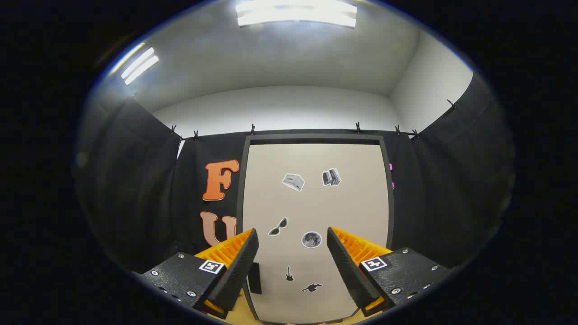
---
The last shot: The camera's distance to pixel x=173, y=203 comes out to eighty-three centimetres.
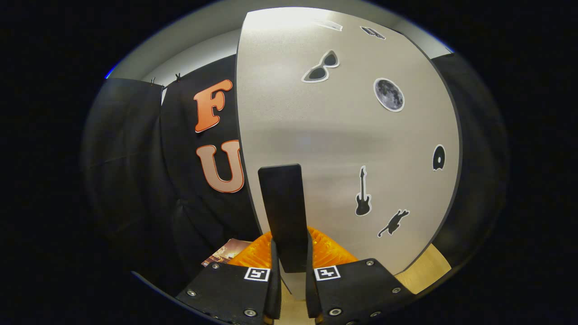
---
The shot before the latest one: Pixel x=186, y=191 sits ninety centimetres from the camera.
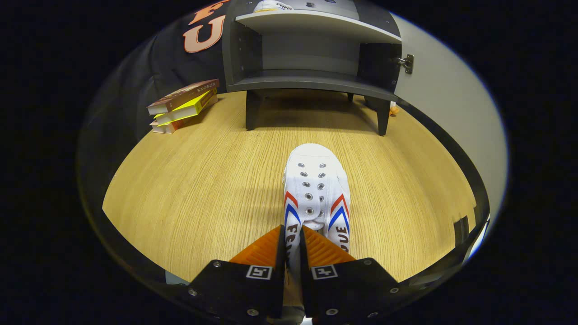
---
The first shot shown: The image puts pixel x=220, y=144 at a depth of one hundred three centimetres.
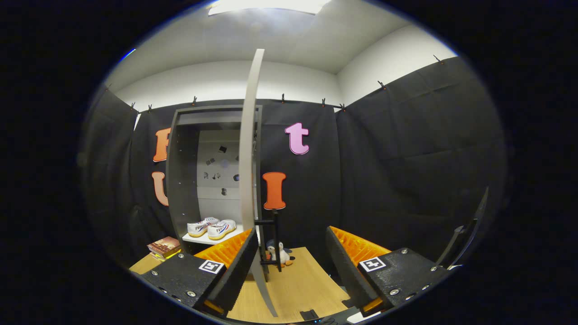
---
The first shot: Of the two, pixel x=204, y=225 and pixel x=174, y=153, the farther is pixel x=174, y=153.
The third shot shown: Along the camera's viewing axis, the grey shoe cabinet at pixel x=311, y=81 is twenty-two centimetres out.
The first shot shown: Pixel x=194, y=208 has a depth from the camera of eighty-six centimetres.
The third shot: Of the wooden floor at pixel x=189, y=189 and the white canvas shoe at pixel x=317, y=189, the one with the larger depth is the wooden floor.
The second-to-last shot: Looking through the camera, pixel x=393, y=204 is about nineteen centimetres away.
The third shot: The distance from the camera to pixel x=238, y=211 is eighteen centimetres.
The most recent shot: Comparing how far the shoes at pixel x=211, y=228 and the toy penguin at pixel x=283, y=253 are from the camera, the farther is the toy penguin.
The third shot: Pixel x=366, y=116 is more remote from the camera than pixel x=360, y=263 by thirty-three centimetres.
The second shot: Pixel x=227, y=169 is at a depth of sixty-eight centimetres.
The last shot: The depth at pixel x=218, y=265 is seven centimetres.
